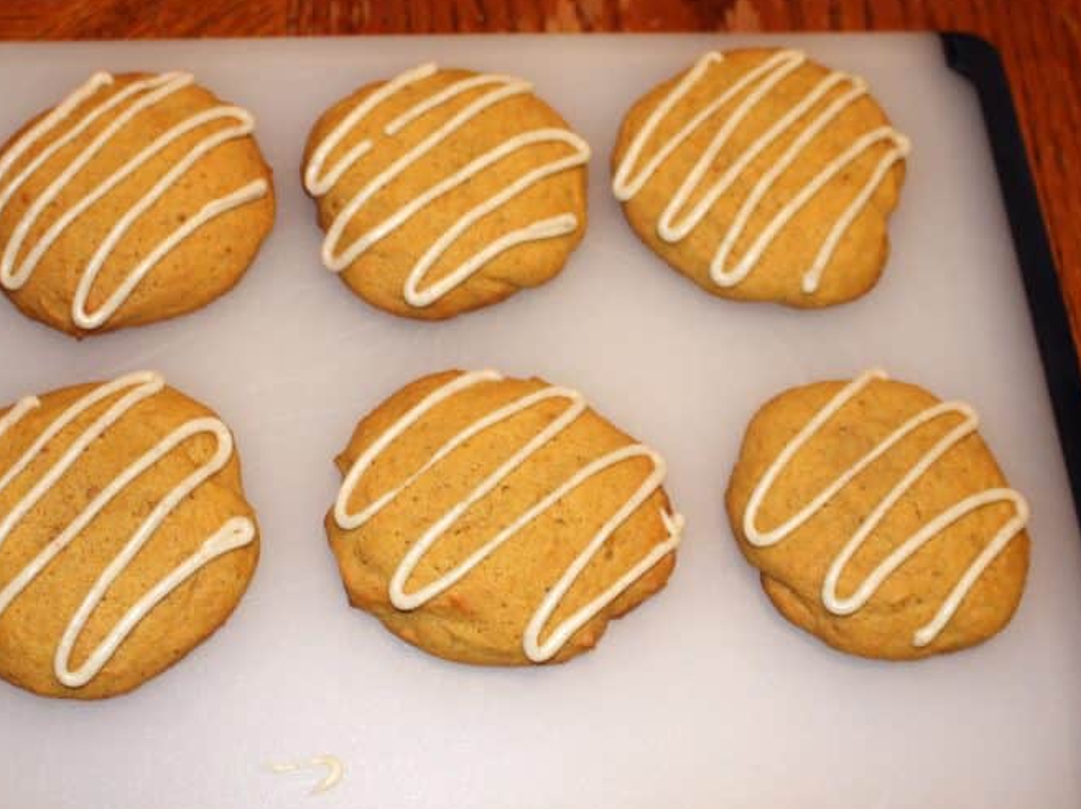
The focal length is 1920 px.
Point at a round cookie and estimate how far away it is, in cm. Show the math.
Position in the image: (499, 520)
Edges: (338, 495), (673, 546)
Apparent size = sqrt((673 - 338)^2 + (546 - 495)^2) = 339 px
Physical size: about 9.2 cm
Depth = focal length * physical size / apparent size = 1920 * 9.2 / 339 = 52.1 cm
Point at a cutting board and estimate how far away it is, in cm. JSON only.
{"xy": [321, 671], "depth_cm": 52.8}
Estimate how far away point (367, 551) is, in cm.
51.9
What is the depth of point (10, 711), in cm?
52.2
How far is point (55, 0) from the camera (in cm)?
61.6
